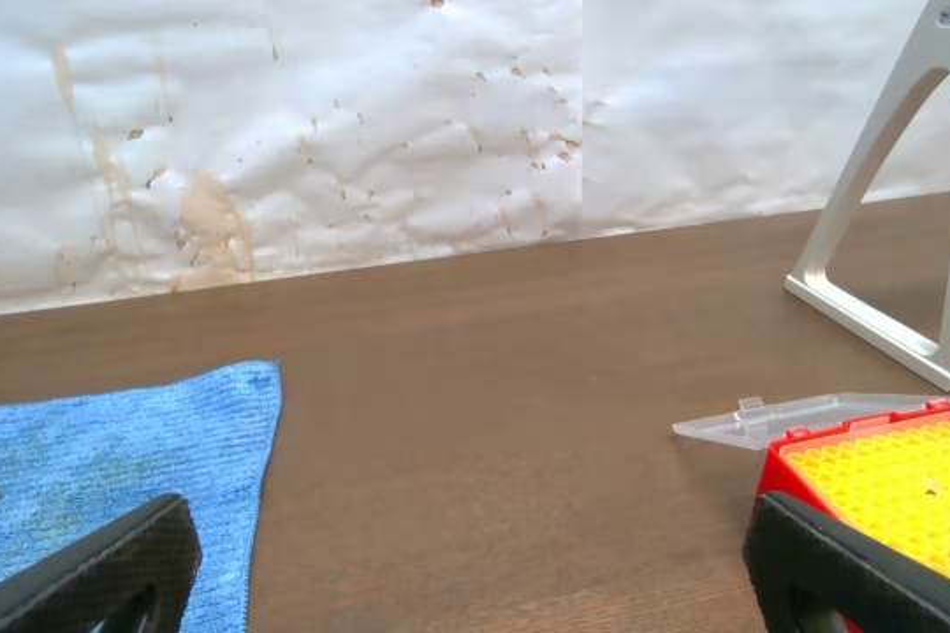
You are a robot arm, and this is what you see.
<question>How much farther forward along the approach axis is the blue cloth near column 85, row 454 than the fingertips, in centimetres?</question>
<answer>20.5 centimetres</answer>
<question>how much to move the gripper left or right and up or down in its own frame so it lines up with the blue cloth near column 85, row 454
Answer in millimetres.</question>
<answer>left 257 millimetres, down 171 millimetres</answer>
